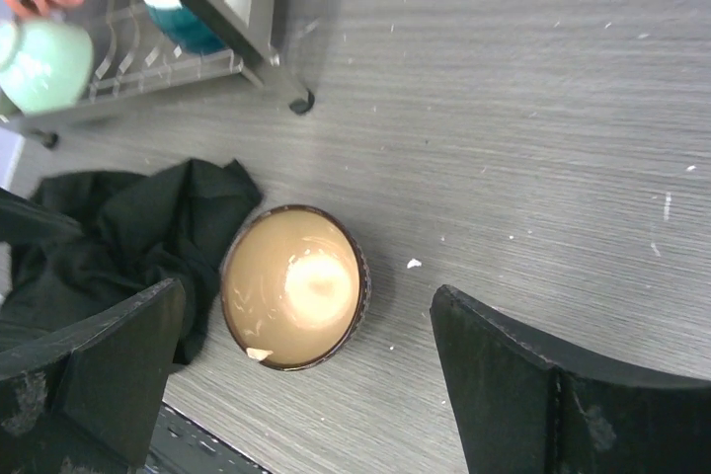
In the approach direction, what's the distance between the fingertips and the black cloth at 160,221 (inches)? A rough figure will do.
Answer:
7
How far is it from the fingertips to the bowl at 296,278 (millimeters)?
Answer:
193
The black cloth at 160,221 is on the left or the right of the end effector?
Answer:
left
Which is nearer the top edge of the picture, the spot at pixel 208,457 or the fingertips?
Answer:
the fingertips
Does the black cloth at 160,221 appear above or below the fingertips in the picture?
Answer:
above
